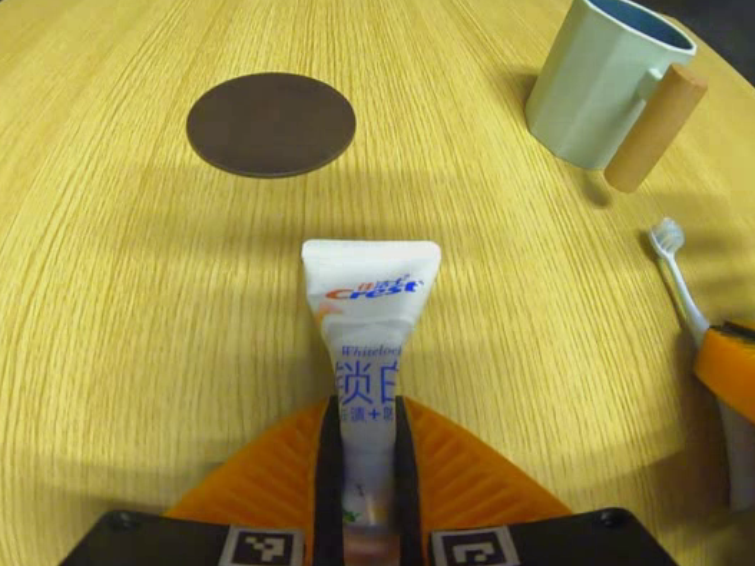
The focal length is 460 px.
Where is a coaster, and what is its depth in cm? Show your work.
Pixel: (271, 125)
Endpoints: (186, 125), (356, 125)
Span in pixels = 356 - 186 = 170 px
Actual span ~ 9.2 cm
Distance = focal length * actual span / span in pixels = 460 * 9.2 / 170 = 24.9 cm
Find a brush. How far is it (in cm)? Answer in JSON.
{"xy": [688, 295], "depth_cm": 19.4}
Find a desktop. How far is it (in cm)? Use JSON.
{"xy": [22, 260], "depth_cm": 16.5}
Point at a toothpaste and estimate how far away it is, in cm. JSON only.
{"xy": [366, 331], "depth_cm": 14.0}
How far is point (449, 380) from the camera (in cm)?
15.9
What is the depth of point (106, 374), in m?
0.14
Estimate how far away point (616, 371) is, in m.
0.17
